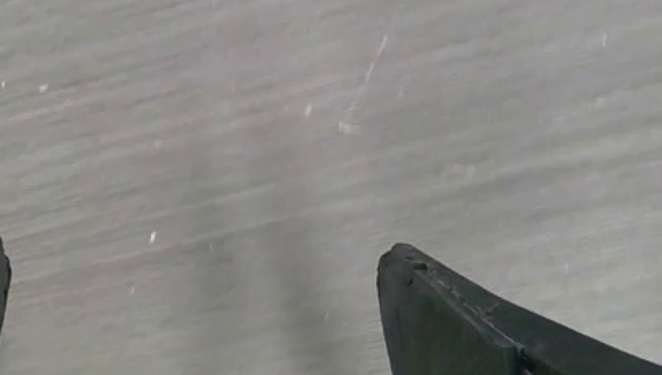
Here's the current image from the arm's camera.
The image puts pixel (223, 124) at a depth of 30.8cm.
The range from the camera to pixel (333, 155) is 30.3cm.
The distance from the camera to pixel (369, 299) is 29.1cm.
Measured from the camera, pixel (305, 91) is 30.9cm away.
